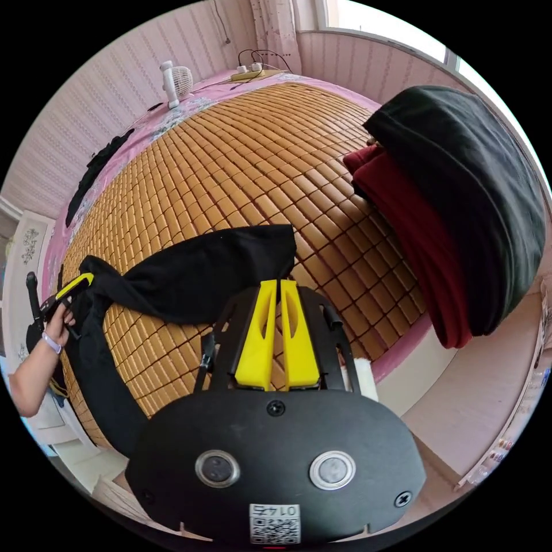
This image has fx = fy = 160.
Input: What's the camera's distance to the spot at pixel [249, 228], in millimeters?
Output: 221 mm.
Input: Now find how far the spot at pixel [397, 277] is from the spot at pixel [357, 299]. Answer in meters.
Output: 0.072 m.
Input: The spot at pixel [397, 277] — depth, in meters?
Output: 0.191 m.
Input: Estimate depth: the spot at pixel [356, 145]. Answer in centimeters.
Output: 24.9 cm.
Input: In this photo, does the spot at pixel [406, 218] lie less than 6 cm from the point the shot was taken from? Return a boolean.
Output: False
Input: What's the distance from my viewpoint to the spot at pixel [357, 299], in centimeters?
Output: 19.2 cm.
